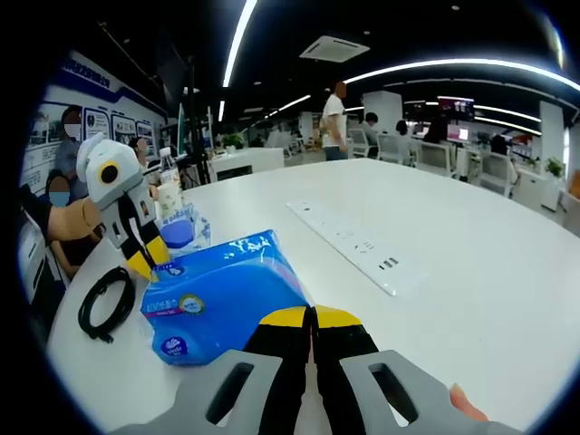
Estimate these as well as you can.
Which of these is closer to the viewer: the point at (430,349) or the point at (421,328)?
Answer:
point at (430,349)
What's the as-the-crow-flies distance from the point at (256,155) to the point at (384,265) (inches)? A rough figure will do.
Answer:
82
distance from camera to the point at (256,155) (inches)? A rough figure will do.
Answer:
79
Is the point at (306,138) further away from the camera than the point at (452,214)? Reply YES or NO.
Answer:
YES.
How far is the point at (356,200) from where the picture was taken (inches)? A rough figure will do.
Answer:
16
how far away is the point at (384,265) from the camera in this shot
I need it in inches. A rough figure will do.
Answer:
8
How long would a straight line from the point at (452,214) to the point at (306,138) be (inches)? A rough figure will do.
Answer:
202
